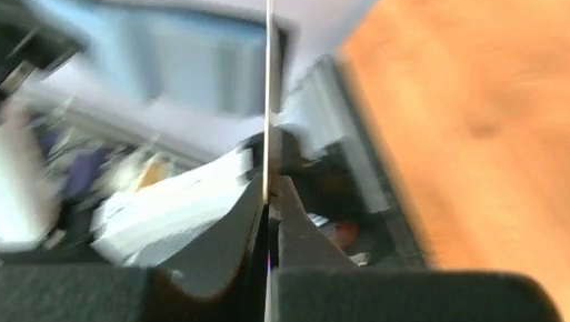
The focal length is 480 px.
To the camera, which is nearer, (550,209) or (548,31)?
(550,209)

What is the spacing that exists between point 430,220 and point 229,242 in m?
0.422

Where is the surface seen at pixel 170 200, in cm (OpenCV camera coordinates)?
(-12.9, 4.4, 54.8)

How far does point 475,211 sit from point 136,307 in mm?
450

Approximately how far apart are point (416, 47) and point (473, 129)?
0.532 feet

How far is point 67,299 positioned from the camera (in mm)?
33

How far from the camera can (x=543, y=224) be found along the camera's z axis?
0.384 m

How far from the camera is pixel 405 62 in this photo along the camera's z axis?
0.595m

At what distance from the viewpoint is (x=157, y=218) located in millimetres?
551

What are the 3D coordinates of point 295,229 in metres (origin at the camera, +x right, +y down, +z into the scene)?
(0.002, 0.014, 0.098)

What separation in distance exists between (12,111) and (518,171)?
470 millimetres

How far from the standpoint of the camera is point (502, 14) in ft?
1.598

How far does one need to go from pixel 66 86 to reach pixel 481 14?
25.24 inches

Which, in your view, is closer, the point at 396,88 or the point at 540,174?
the point at 540,174

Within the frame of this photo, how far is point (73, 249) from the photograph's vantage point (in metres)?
0.548

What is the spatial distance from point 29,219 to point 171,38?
0.375 m

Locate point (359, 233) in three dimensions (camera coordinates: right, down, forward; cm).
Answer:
(8.7, 8.4, 56.7)

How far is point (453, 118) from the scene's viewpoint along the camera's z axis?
49.9 centimetres

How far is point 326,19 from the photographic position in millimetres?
779

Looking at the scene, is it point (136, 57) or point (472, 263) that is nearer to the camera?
point (136, 57)

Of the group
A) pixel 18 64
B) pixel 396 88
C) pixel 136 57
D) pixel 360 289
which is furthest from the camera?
pixel 396 88

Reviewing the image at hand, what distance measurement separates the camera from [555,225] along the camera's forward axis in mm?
376

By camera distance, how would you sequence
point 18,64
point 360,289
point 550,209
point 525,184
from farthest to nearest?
point 525,184 > point 550,209 > point 18,64 > point 360,289
